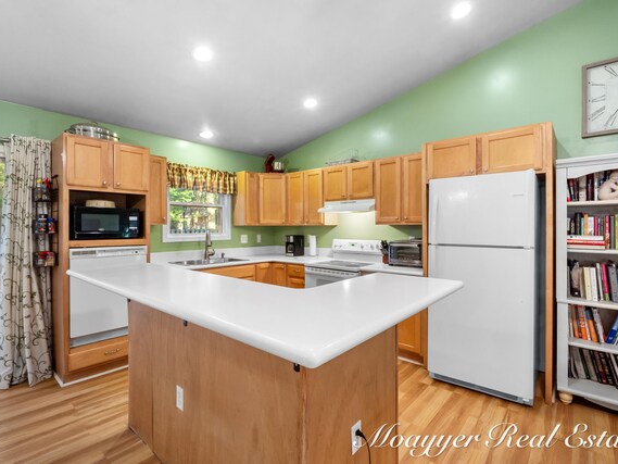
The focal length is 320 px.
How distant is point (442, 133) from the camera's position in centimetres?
335

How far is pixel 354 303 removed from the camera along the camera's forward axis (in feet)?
3.63

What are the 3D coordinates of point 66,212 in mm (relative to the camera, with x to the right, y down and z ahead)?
(-2035, -164, 2729)

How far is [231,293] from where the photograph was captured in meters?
1.30

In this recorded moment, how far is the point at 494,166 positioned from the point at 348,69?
1.58m

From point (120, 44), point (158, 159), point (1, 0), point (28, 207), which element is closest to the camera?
point (1, 0)

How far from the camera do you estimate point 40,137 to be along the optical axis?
9.75 feet

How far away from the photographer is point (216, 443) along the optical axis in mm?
1418

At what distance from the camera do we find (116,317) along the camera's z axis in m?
2.97

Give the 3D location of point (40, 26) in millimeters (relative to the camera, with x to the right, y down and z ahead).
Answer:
(-1756, -1345, 2129)

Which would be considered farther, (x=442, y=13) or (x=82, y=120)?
(x=82, y=120)

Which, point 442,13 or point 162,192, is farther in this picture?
point 162,192

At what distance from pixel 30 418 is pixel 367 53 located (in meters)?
3.82

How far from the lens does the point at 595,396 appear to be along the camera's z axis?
2214 mm

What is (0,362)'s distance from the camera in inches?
105

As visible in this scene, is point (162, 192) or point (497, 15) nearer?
point (497, 15)

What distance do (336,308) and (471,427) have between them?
176 centimetres

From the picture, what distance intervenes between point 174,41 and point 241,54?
1.68 feet

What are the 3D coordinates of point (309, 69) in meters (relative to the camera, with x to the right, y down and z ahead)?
(0.00, -1.49, 2.93)

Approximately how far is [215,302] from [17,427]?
2.18m

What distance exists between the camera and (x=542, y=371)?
2.86 metres

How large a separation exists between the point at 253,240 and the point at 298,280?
1.20 metres

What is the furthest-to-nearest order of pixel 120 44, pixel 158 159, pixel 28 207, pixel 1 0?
pixel 158 159 → pixel 28 207 → pixel 120 44 → pixel 1 0
